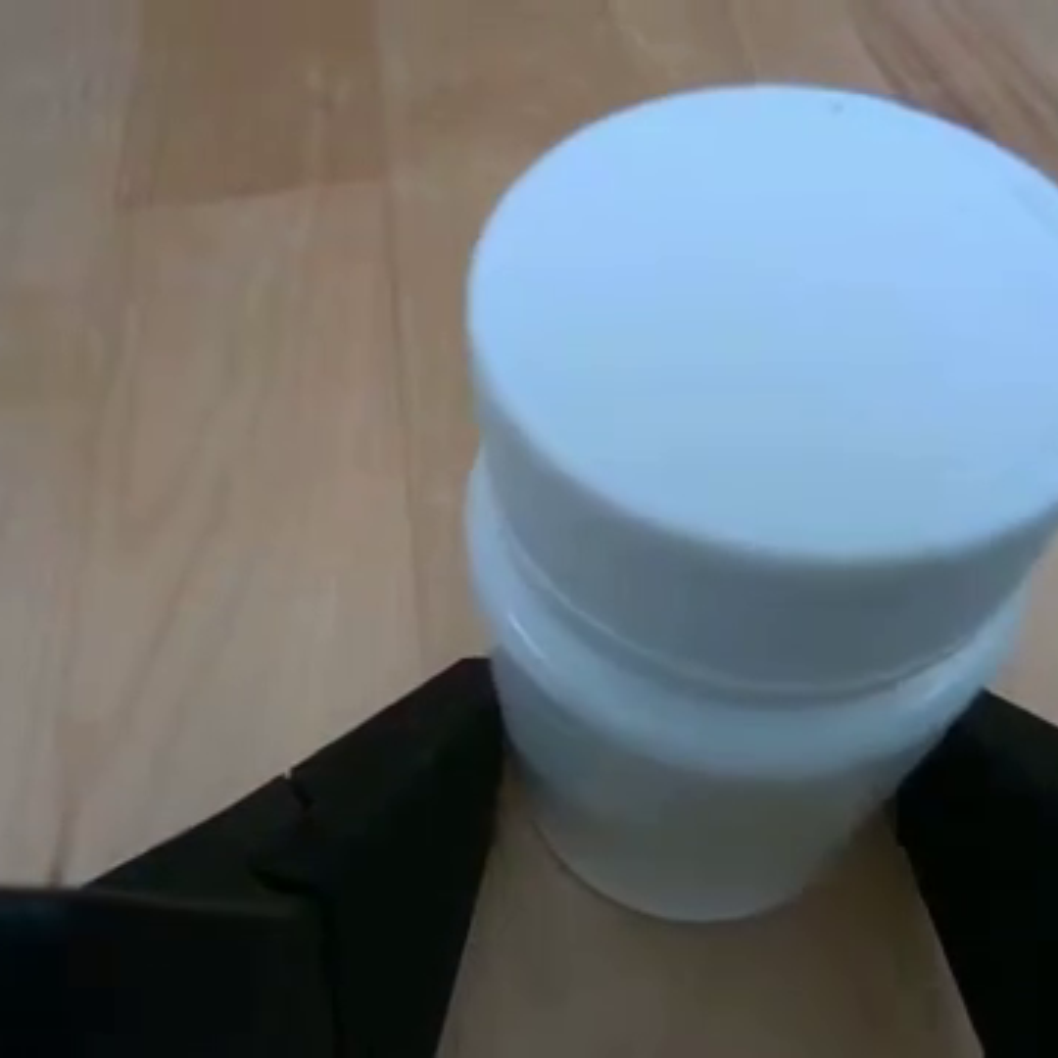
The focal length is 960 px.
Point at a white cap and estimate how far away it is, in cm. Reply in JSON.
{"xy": [806, 321], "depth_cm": 5.7}
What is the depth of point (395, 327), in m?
0.150
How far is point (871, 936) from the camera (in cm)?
10.2
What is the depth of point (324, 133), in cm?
17.9
